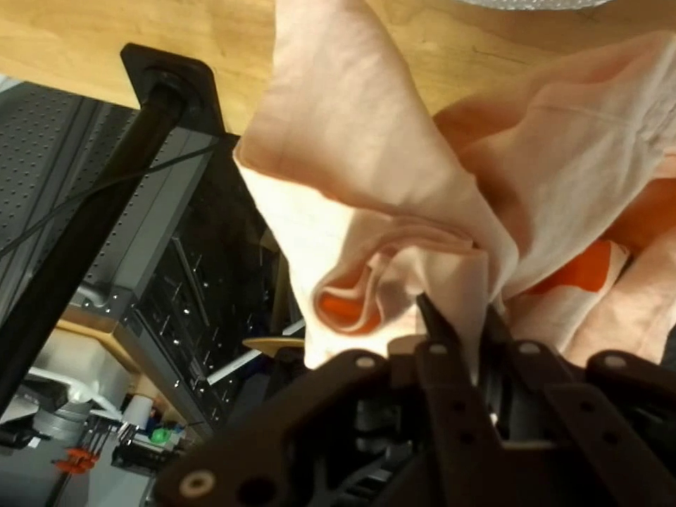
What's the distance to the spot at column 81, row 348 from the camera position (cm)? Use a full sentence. The spot at column 81, row 348 is at a depth of 102 cm.
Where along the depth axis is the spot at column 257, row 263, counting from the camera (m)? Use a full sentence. The range from the camera to the spot at column 257, row 263 is 2.27 m.
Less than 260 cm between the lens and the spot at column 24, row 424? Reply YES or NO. YES.
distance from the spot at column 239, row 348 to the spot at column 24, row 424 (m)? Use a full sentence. As the crow flies, the spot at column 239, row 348 to the spot at column 24, row 424 is 1.11 m.
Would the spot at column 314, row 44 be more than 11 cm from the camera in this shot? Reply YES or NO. YES.
